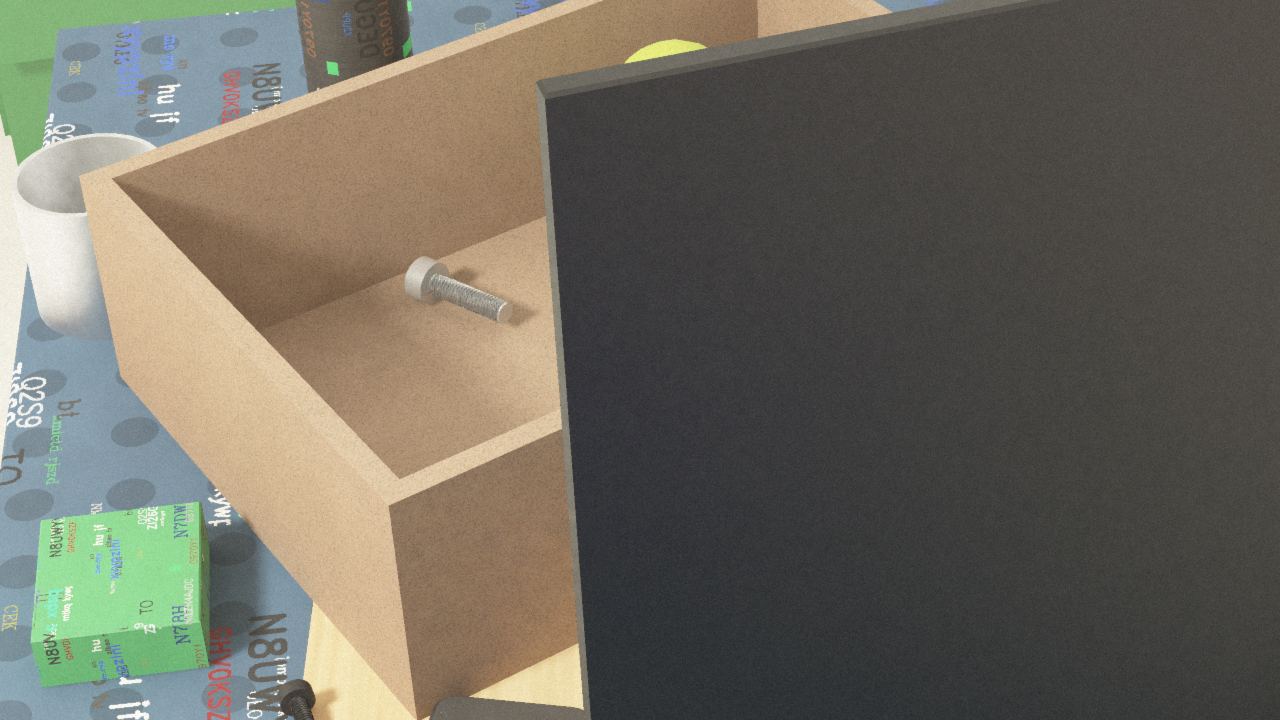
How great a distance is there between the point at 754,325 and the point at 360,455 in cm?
43.6

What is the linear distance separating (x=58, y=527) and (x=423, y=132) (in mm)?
288

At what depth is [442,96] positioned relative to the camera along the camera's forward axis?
128.7 centimetres

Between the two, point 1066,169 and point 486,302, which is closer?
point 1066,169

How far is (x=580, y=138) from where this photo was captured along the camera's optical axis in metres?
0.568

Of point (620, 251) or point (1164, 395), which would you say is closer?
point (620, 251)

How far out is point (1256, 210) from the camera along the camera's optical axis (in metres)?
0.641

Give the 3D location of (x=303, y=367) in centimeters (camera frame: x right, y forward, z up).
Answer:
(-16.9, 126.8, -0.4)

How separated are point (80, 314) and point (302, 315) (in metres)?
0.112

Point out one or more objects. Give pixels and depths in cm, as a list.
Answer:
- bolt (438,285): 129.4 cm

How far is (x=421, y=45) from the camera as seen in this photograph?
5.014 feet

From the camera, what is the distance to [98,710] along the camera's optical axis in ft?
3.559

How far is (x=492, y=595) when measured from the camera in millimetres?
1058

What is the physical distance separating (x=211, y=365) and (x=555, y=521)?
7.28 inches

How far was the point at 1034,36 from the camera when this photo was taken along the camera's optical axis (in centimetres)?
58.9

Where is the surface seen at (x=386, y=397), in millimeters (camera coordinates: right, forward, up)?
(-125, 1246, -18)

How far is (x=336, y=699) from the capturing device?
3.554ft

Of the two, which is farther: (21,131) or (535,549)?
(21,131)
